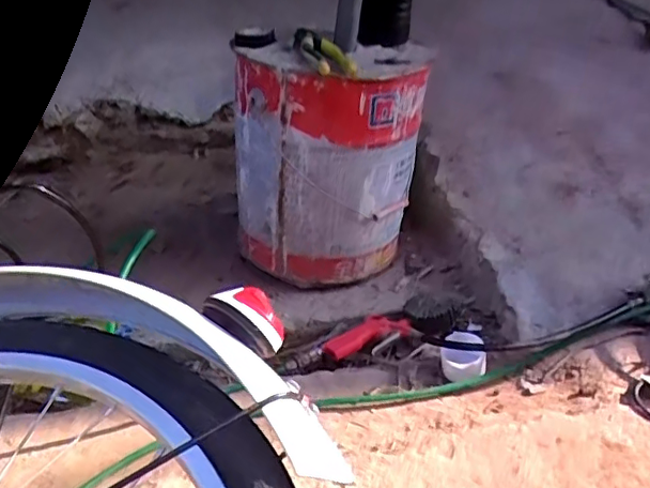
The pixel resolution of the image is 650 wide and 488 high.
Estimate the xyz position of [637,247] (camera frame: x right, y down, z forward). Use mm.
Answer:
(476, 6, 921)

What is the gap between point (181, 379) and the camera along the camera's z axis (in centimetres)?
40.1

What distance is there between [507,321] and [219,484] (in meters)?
0.605

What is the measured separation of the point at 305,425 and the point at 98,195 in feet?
3.132

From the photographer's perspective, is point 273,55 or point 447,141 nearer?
point 273,55

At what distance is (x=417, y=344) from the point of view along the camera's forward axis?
2.803 ft

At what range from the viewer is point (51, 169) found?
123.9 cm

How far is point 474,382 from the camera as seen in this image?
0.783 meters

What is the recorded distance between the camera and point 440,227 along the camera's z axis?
1.000 metres

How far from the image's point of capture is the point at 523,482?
65.9 cm

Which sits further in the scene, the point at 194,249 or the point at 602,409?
the point at 194,249

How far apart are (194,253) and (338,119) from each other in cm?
36.6

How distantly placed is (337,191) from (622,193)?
494 mm

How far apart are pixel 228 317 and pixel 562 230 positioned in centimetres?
69.5

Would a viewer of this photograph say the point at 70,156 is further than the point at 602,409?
Yes

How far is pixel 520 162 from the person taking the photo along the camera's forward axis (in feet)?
3.429

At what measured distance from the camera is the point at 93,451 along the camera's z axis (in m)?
0.699

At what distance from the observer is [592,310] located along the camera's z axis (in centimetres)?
84.1

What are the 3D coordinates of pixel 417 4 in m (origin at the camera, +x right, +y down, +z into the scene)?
(0.181, -0.468, 1.184)

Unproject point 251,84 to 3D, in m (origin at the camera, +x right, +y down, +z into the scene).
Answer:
(-0.096, -0.209, 0.792)

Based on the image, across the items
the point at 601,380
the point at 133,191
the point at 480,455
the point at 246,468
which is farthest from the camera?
the point at 133,191

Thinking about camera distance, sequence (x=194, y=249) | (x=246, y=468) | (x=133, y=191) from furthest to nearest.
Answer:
(x=133, y=191) → (x=194, y=249) → (x=246, y=468)

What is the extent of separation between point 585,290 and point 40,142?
40.55 inches
